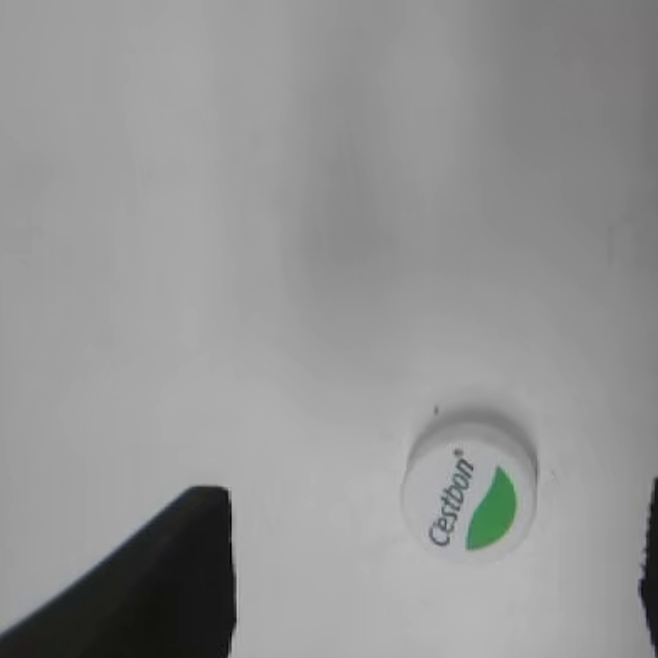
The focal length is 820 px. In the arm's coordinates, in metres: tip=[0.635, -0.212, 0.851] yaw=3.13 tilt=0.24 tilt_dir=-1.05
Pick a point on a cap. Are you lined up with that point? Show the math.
Cap: pixel (472, 494)
Spot straight below the gripper: (474, 417)
Error right in the image: about 0.000 m
Error up in the image: about -0.017 m
Image right, in the arm's axes = (cos(yaw), sin(yaw)) = (cos(3.13), sin(3.13)) = (-1.000, 0.012)
Image up, in the arm's axes = (-sin(yaw), cos(yaw)) = (-0.012, -1.000)
Move = error right * image right + error up * image up = 0.000 * (-1.000, 0.012) + (-0.017) * (-0.012, -1.000) = (0.000, 0.017) m
New position = tip + move = (0.635, -0.212) + (0.000, 0.017) = (0.635, -0.195) m
Distance to move = sqrt(0.000^2 + 0.017^2) = 0.017 m
Lined up (within 0.02 m)? 0.017 < 0.02, so yes
